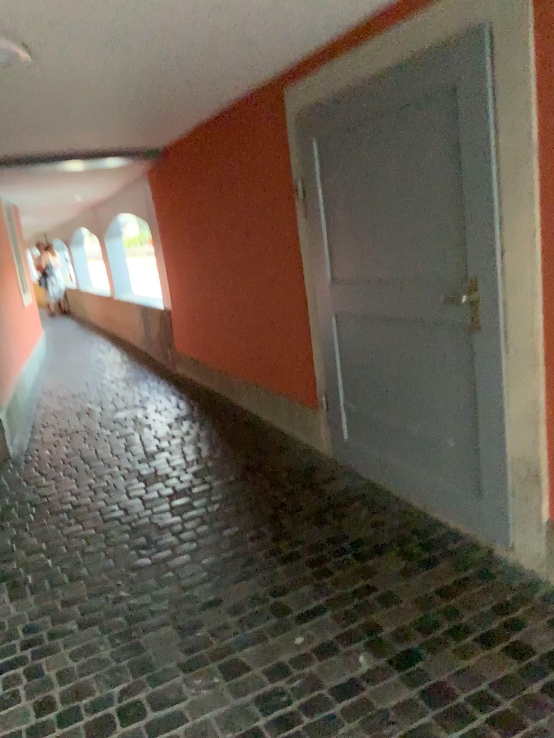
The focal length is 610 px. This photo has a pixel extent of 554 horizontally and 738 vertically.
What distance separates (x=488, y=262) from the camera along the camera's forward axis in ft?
6.98

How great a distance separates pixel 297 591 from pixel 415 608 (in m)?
0.45

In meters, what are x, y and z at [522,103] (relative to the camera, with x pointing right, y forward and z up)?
(0.77, 1.91, 0.81)

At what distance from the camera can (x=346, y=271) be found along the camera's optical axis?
9.84 feet

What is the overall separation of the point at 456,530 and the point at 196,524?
3.98 feet

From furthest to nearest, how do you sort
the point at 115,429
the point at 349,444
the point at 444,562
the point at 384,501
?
the point at 115,429, the point at 349,444, the point at 384,501, the point at 444,562

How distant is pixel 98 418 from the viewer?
480 centimetres

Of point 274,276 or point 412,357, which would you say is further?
point 274,276

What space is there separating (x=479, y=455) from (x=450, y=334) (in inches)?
19.3

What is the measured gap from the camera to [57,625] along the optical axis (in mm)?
2277

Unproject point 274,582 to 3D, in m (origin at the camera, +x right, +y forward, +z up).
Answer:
(-0.01, 2.41, -0.88)

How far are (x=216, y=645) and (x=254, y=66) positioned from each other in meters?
2.51

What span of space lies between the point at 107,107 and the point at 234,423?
219 centimetres

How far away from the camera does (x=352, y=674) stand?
74.2 inches

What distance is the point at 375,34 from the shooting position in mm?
2488

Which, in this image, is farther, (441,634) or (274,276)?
(274,276)

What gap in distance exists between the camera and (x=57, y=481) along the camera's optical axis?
3.67 m

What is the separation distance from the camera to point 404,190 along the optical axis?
8.18 ft

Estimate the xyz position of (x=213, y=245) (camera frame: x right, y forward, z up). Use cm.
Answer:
(-47, 461, 87)

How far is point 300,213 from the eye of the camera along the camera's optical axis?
3.28 meters

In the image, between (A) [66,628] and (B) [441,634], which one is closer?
(B) [441,634]

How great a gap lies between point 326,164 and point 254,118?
0.87m

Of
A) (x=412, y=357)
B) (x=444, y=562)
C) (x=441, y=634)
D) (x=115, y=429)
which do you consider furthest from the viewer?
(x=115, y=429)
